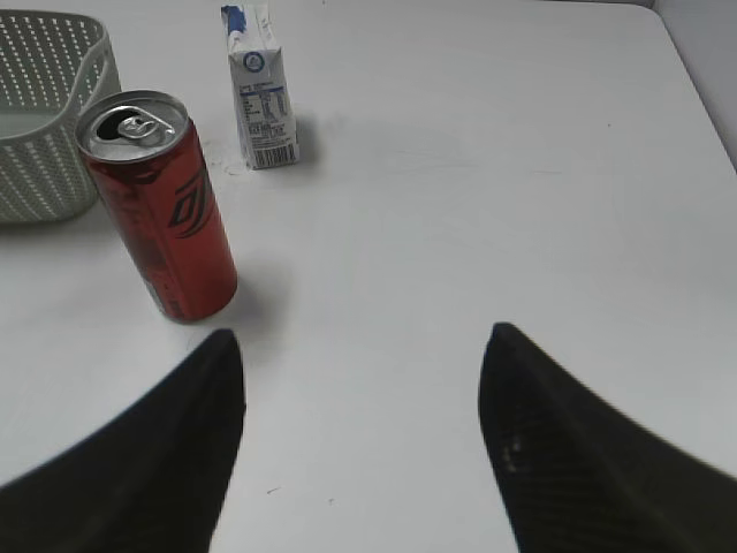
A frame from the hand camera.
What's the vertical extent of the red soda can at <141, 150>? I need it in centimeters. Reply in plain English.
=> Its top is 14.0 cm up.
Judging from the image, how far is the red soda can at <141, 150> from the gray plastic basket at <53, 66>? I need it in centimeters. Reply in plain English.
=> ~26.9 cm
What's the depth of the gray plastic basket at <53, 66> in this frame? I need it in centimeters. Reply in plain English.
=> The depth is 46.0 cm.
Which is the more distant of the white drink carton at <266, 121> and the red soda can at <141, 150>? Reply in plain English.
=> That would be the white drink carton.
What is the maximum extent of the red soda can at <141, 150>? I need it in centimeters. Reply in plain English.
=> 14.3 cm.
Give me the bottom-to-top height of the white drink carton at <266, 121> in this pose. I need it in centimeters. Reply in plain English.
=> Its top is 10.2 cm up.
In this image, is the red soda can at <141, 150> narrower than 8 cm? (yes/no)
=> Yes
